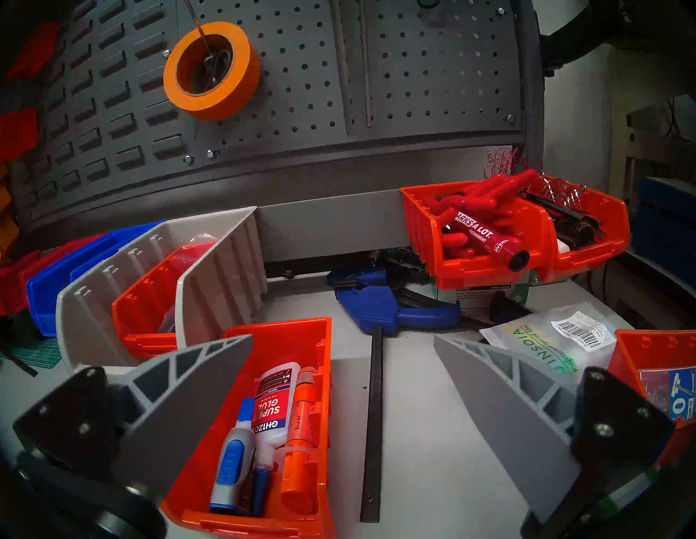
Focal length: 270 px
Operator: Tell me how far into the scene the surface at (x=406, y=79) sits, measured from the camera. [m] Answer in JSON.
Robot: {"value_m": 0.315}
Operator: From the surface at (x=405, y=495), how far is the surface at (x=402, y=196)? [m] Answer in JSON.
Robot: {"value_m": 0.311}
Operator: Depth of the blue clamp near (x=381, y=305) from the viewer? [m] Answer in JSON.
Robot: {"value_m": 0.326}
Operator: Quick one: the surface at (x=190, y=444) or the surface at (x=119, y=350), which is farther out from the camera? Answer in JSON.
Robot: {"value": "surface at (x=119, y=350)"}
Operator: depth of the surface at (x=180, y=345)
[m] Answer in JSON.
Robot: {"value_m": 0.174}
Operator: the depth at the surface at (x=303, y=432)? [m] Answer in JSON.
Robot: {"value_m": 0.173}
